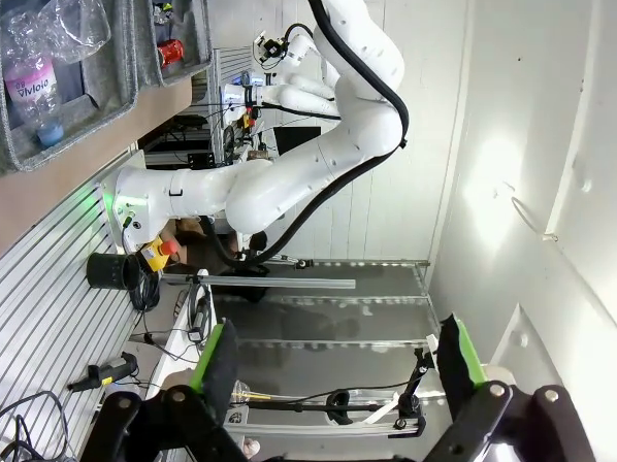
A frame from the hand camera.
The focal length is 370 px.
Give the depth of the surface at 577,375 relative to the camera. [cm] 150.0
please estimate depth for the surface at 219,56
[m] 1.870
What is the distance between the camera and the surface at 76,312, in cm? 67.1
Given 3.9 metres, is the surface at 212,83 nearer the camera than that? yep
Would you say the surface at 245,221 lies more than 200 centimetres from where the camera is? nope
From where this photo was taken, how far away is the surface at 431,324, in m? 3.460
